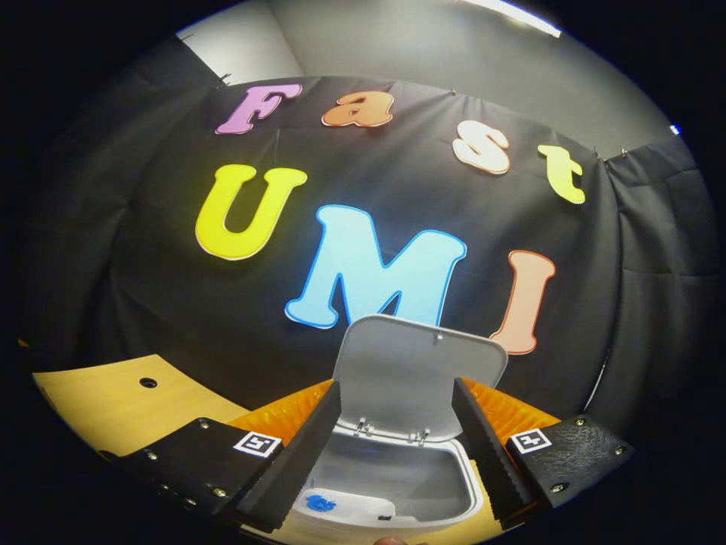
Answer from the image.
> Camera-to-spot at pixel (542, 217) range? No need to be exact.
Approx. 50 centimetres
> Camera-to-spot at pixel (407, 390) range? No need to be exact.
Approx. 25 centimetres
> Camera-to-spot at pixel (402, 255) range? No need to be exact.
Approx. 51 centimetres
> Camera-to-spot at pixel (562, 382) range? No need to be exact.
Approx. 44 centimetres
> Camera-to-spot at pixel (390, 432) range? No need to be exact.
Approx. 26 centimetres
